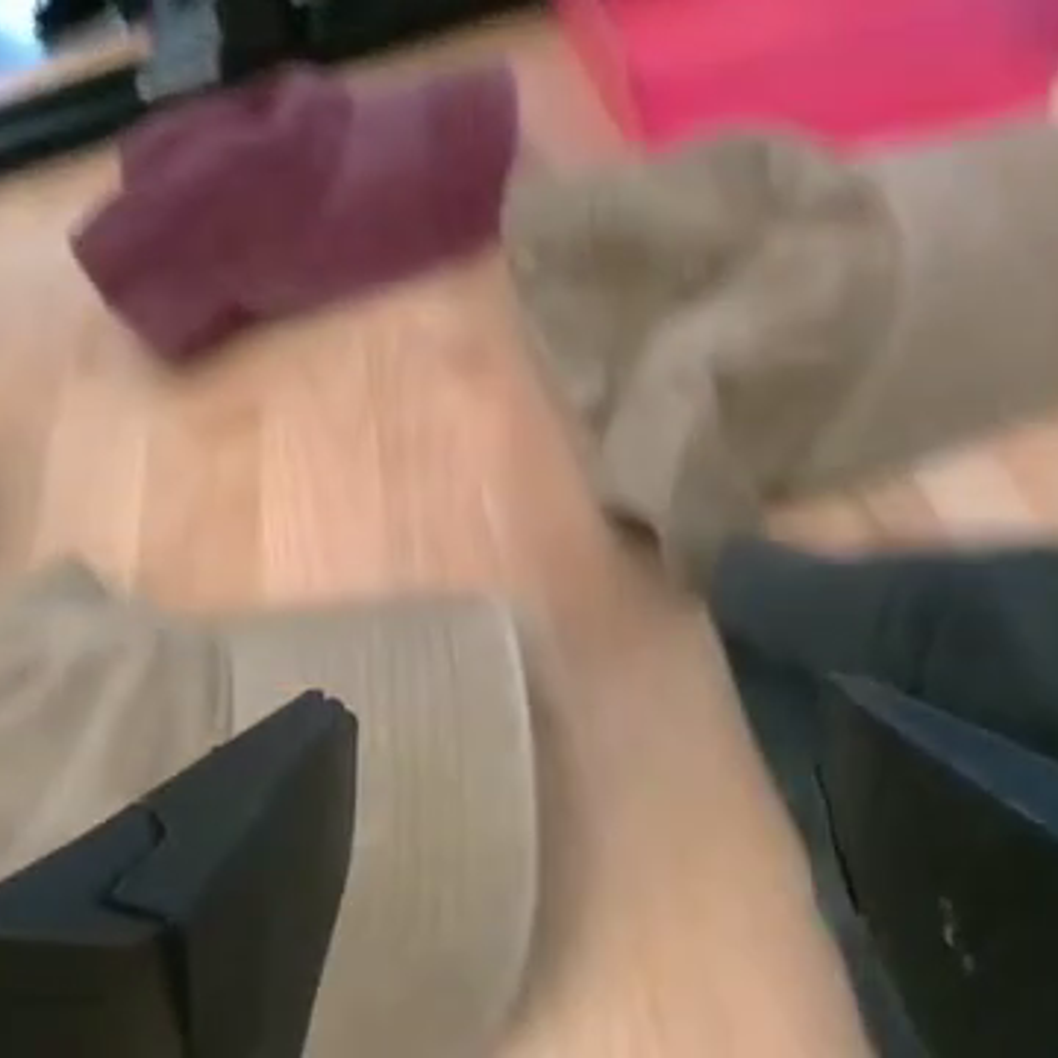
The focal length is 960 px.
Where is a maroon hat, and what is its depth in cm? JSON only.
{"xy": [310, 186], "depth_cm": 41.4}
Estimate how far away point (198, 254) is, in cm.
40.4
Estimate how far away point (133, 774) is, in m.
0.229
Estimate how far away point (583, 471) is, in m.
0.325
